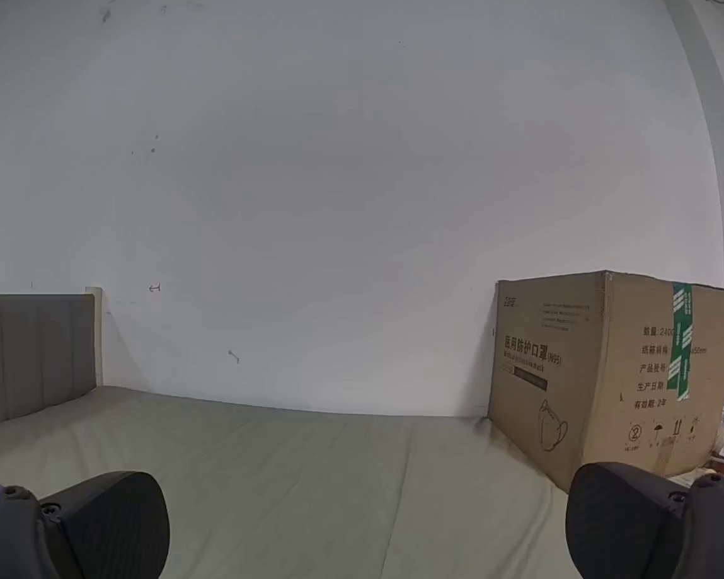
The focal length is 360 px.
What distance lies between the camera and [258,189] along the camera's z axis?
1238mm

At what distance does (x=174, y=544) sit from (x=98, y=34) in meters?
2.249

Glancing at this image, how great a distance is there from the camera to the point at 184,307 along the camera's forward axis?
1.223 metres

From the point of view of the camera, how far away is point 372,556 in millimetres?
457

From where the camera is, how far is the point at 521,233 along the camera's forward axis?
1240 millimetres

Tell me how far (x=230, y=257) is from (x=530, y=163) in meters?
1.182

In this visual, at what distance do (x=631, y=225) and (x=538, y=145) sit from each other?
1.761 ft

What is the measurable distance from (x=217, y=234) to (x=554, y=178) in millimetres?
1304

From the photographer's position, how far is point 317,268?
123.5 cm

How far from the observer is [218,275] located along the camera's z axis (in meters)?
1.229

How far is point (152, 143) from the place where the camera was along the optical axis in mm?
1238

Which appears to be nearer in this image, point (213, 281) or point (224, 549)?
point (224, 549)

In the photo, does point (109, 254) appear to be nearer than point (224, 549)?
No

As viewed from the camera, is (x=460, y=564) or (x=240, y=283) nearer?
(x=460, y=564)

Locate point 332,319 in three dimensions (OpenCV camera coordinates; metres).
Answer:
(-0.102, 0.102, 1.232)

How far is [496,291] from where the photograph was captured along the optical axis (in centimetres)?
123.7

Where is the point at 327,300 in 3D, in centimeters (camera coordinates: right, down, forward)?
(-12.0, 3.7, 123.3)

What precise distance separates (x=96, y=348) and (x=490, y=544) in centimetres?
146.1

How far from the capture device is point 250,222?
1.235 metres

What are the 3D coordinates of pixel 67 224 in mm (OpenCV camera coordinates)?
(-1298, -299, 1219)

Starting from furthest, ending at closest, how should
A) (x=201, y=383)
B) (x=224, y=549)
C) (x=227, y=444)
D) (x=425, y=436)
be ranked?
1. (x=201, y=383)
2. (x=425, y=436)
3. (x=227, y=444)
4. (x=224, y=549)

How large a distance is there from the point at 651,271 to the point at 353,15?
169.7 centimetres

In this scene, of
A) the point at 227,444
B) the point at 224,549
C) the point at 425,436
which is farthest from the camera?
the point at 425,436
